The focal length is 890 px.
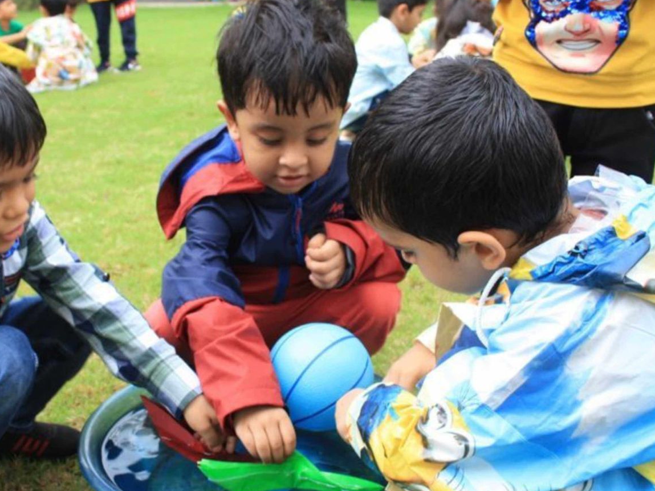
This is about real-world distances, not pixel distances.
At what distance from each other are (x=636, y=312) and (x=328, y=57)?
0.95 m

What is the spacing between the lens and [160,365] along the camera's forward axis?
80.1 inches

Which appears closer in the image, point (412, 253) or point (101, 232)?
point (412, 253)

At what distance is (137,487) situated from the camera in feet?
7.14

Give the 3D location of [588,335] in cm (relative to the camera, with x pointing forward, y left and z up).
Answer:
(141, -39, -14)

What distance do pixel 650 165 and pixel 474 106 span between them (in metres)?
1.31

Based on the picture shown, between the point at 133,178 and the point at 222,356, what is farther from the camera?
the point at 133,178

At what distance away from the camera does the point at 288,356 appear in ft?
6.93

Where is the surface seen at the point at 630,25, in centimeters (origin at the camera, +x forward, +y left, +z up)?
(254, -82, 60)

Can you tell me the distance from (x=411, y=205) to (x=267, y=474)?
71 centimetres

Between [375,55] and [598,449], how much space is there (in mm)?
3088

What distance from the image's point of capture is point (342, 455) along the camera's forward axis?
2.37 m

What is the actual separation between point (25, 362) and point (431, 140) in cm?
105

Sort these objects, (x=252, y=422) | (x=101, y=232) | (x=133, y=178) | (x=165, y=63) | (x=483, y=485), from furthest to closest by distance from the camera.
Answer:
(x=165, y=63) > (x=133, y=178) > (x=101, y=232) > (x=252, y=422) > (x=483, y=485)

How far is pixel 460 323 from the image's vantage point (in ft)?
5.66

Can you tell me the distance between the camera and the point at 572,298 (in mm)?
1439

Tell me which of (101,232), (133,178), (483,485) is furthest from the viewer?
(133,178)

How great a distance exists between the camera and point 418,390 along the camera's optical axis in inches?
66.4

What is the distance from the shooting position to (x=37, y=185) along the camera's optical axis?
475 cm

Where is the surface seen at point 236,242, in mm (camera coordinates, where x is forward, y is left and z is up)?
(2322, 238, 8)

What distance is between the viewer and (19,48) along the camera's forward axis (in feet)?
31.9

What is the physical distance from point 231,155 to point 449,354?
91 cm

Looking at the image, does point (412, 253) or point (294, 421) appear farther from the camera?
point (294, 421)
